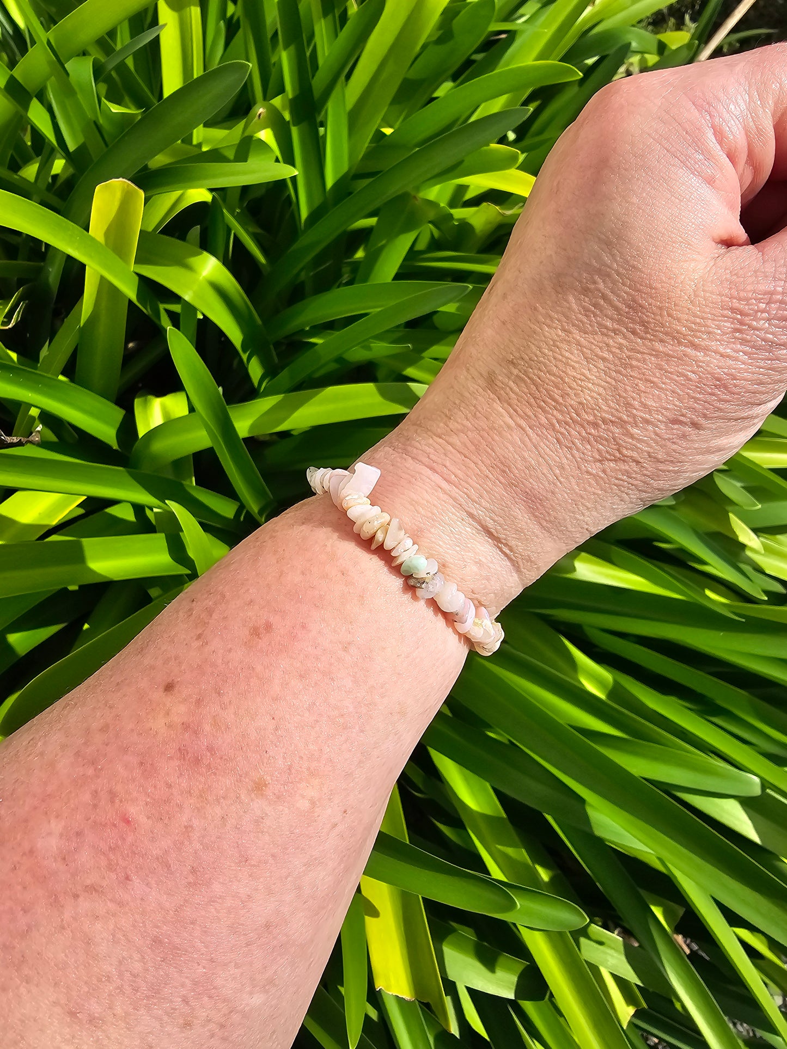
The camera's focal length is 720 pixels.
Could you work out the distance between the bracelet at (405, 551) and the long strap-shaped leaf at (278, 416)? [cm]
10.5

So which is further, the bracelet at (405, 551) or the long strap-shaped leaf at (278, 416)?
long strap-shaped leaf

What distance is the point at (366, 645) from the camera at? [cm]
17.9

